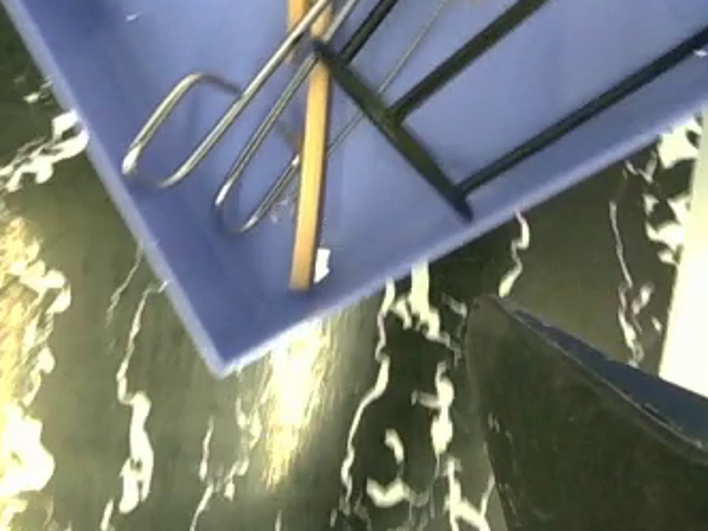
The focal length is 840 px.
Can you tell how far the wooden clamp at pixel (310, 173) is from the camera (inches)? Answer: Around 12.7in.
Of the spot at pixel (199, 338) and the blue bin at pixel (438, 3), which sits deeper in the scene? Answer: The blue bin at pixel (438, 3).
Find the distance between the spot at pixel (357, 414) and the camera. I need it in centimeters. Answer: Around 35.6cm.
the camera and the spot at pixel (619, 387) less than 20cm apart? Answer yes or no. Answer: Yes.
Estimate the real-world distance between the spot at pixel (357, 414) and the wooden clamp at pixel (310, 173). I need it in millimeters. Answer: Around 104mm.
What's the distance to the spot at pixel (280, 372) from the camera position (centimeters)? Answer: Around 35.5cm.
